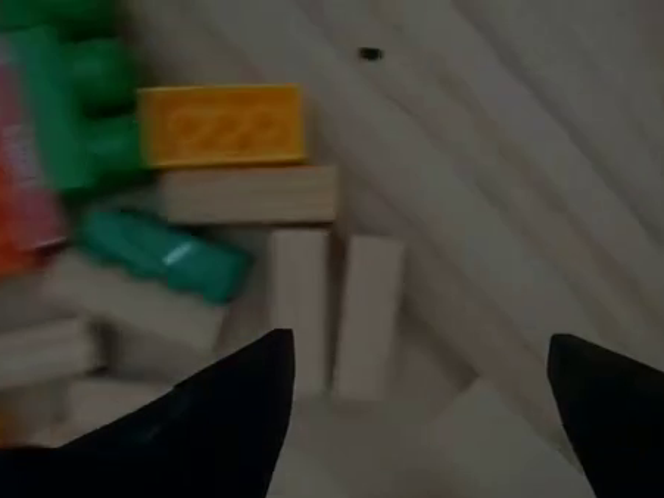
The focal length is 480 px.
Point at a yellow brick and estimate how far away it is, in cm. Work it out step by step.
Pixel: (223, 124)
Edges: (141, 129), (304, 122)
Size in pixels = √((304 - 141)² + (129 - 122)²) = 163 px
True size ≈ 6.5 cm
Distance from the camera = focal length × true size / size in pixels = 480 × 6.5 / 163 = 19.1 cm
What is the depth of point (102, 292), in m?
0.20
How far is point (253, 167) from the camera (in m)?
0.20
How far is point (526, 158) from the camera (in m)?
0.23
